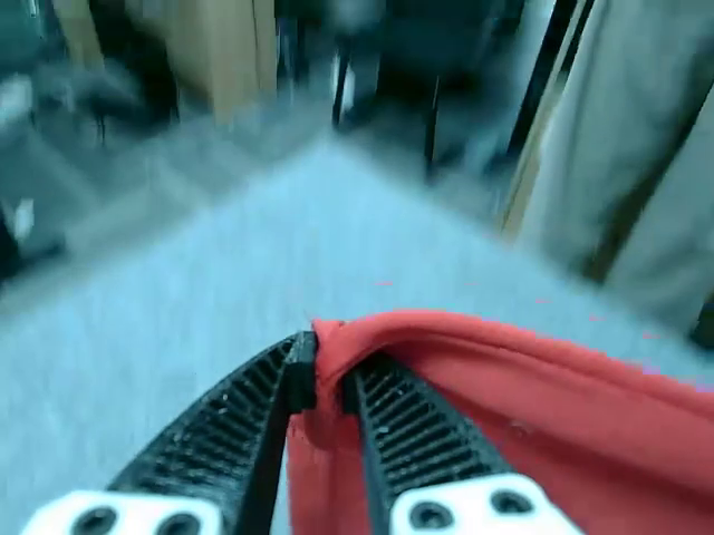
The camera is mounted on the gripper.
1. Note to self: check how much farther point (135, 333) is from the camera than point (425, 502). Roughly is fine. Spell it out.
Forty-five centimetres
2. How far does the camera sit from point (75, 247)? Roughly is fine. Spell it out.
One hundred sixty centimetres
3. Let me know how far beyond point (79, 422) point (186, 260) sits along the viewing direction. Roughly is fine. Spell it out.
Sixteen centimetres
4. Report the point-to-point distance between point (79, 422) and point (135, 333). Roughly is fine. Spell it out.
Ten centimetres
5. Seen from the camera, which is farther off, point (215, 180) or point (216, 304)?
Point (215, 180)
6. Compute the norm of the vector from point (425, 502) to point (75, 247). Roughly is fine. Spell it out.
One hundred seventy-five centimetres
